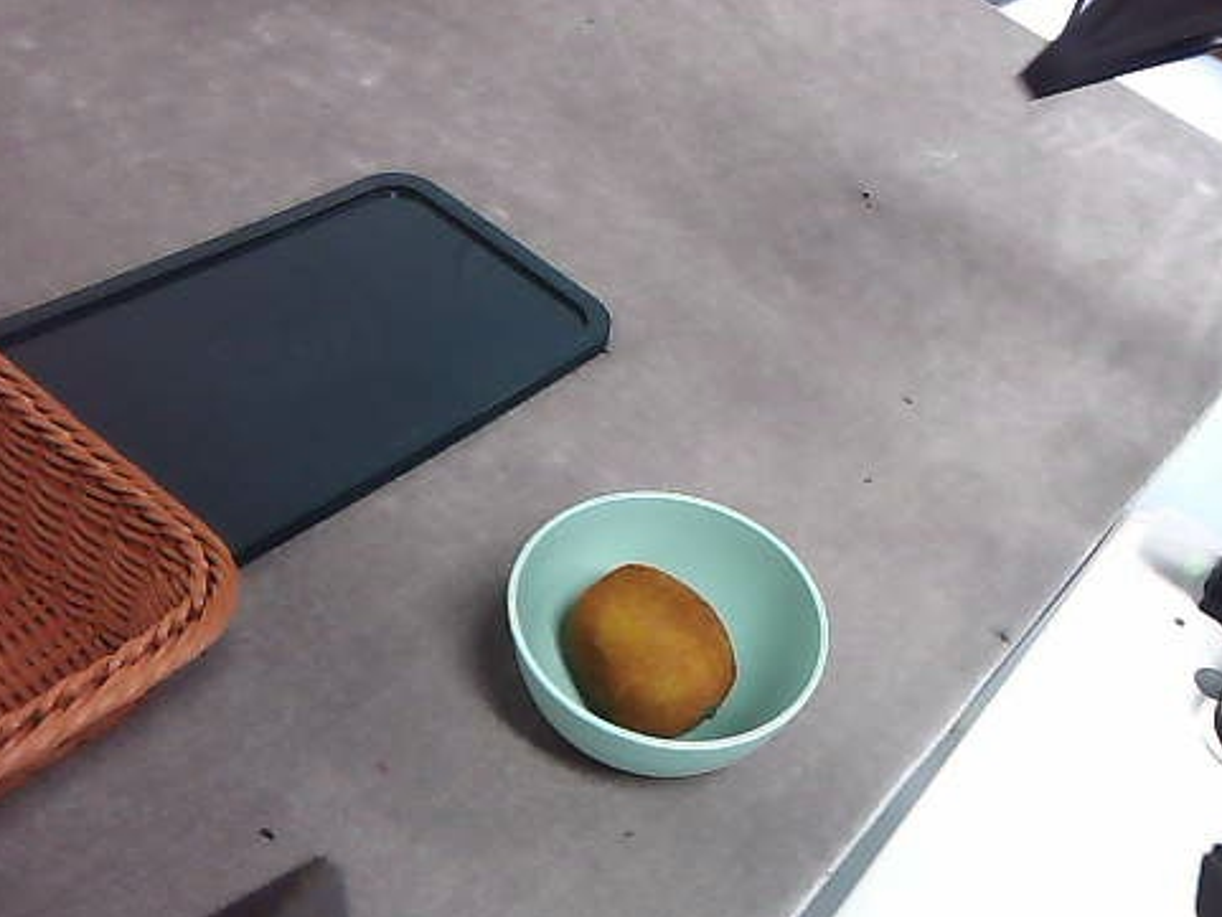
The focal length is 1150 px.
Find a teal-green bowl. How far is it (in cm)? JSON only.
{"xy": [702, 542], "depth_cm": 48.6}
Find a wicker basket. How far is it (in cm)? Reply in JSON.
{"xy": [87, 585], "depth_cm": 41.0}
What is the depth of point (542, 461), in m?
0.539
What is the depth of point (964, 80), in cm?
91.3
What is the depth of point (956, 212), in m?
0.782
